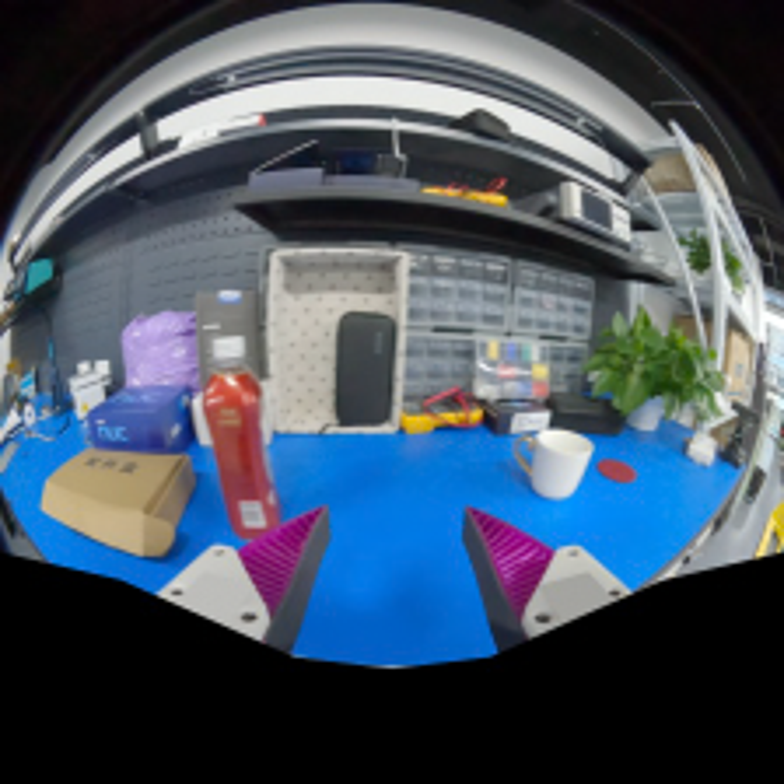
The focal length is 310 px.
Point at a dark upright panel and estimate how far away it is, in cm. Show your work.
Location: (365, 369)
Edge pixels: (365, 313), (365, 425)
Size in the image = 425 − 313 = 112 px
True size ≈ 21.9 cm
Depth = focal length × true size ÷ size in the image = 310 × 21.9 ÷ 112 = 60.6 cm
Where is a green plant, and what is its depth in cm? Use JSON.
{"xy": [649, 365], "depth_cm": 48.0}
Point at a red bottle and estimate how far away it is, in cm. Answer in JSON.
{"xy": [239, 449], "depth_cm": 25.8}
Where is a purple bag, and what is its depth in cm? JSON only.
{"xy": [162, 348], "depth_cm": 50.2}
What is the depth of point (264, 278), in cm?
57.5
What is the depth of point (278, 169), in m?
0.48
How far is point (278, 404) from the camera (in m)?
0.62
